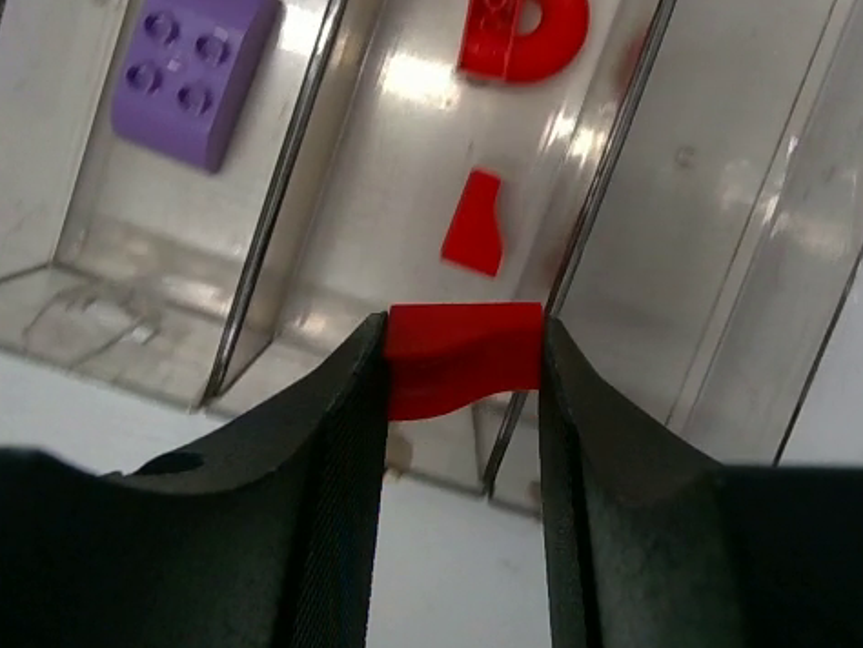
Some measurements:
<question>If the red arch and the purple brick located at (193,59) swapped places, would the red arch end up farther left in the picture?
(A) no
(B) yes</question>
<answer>B</answer>
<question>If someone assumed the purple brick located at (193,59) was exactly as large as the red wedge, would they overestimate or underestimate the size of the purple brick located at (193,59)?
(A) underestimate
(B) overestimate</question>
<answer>A</answer>
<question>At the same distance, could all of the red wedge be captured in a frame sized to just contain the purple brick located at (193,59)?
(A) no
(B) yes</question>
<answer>B</answer>
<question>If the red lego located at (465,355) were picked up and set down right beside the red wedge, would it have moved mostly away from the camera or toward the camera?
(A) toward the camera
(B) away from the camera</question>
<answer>B</answer>
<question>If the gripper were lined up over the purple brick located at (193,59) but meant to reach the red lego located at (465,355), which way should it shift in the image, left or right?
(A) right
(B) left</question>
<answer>A</answer>
